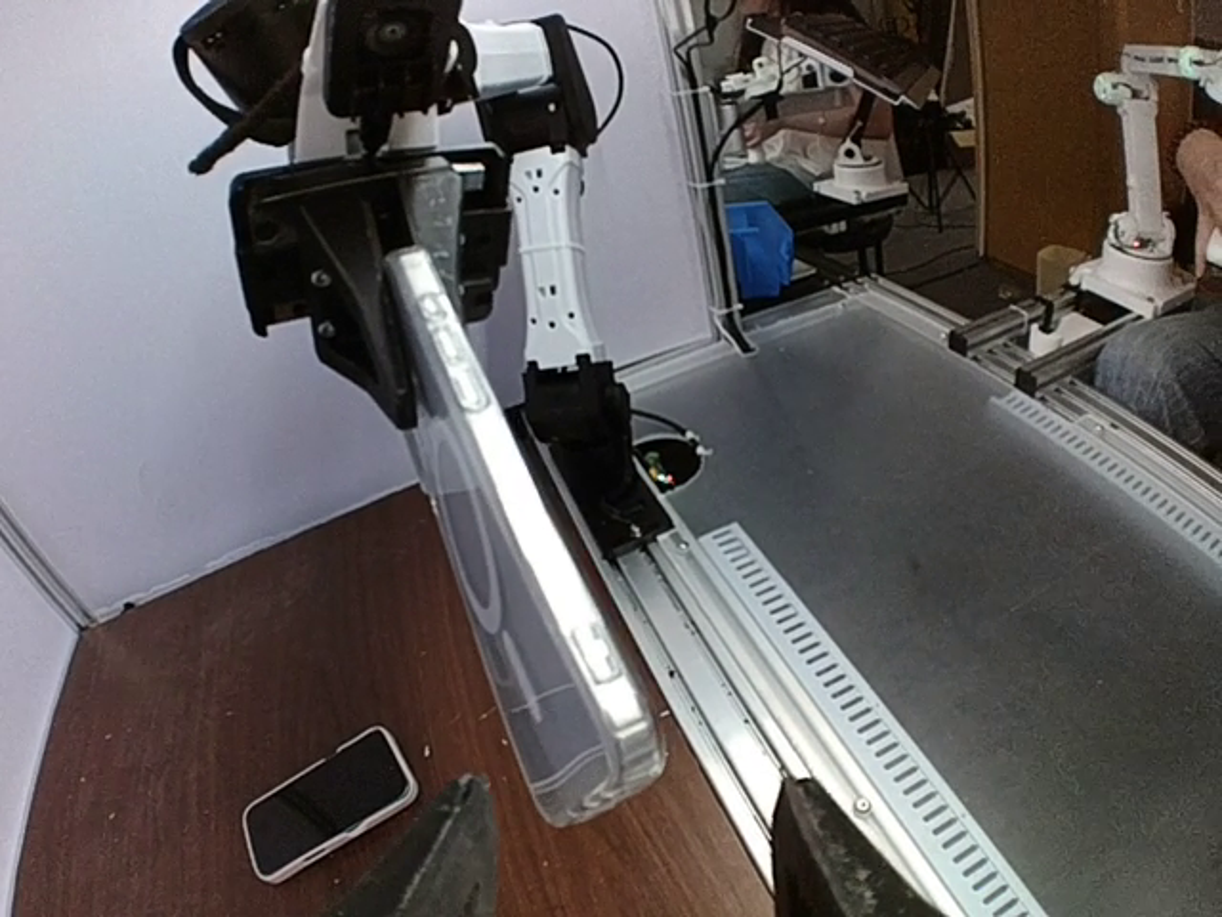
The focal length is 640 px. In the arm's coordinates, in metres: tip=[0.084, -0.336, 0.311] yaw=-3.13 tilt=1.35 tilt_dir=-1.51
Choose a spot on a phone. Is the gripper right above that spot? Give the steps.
Phone: at (346, 793)
Where the gripper would land: below the image
Offset right in the image ~ -0.290 m
Offset up in the image ~ 0.141 m
Image right, in the arm's axes = (cos(yaw), sin(yaw)) = (cos(-3.13), sin(-3.13)) = (-1.000, -0.012)
Image up, in the arm's axes = (-sin(yaw), cos(yaw)) = (0.012, -1.000)
Move = offset right * image right + offset up * image up = -0.290 * (-1.000, -0.012) + 0.141 * (0.012, -1.000) = (0.292, -0.138) m
Goal = tip + move = (0.084, -0.336) + (0.292, -0.138) = (0.376, -0.474) m
Distance to move = sqrt(0.292**2 + (-0.138)**2) = 0.323 m
Lined up (within 0.02 m)? 0.323 >= 0.02, so no
